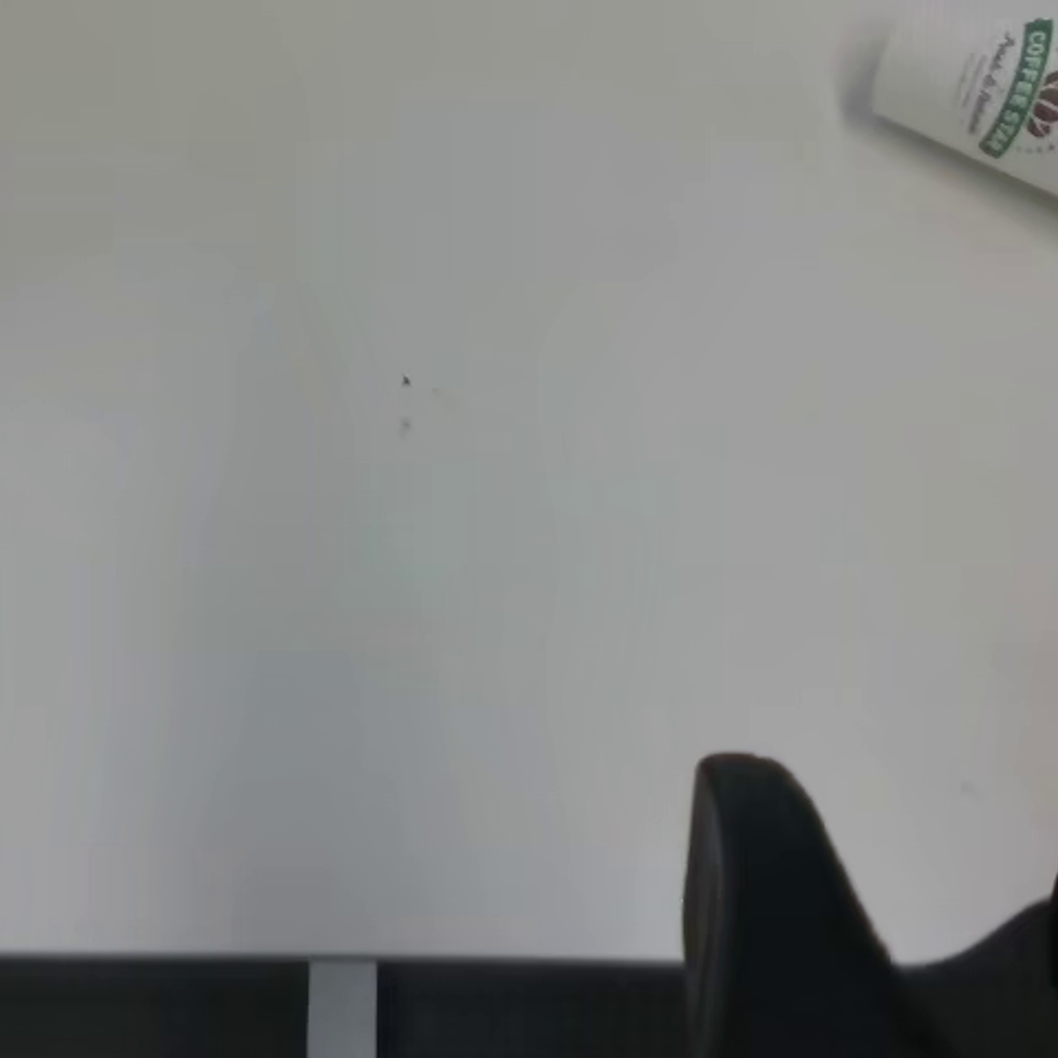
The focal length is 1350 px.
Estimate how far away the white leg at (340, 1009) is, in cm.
118.6
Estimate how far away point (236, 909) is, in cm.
48.3
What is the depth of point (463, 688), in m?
0.513
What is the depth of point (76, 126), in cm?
62.8
